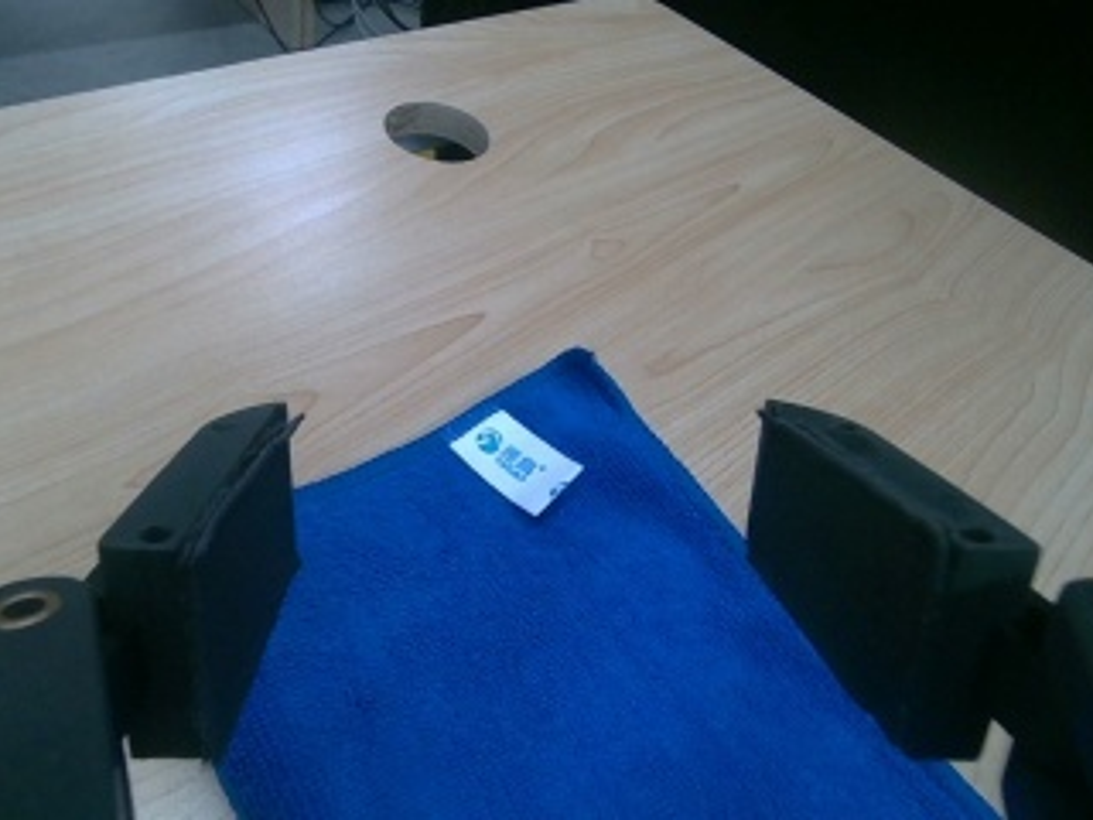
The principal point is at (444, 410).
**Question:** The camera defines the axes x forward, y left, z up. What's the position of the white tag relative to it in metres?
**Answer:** 0.220, -0.018, -0.013

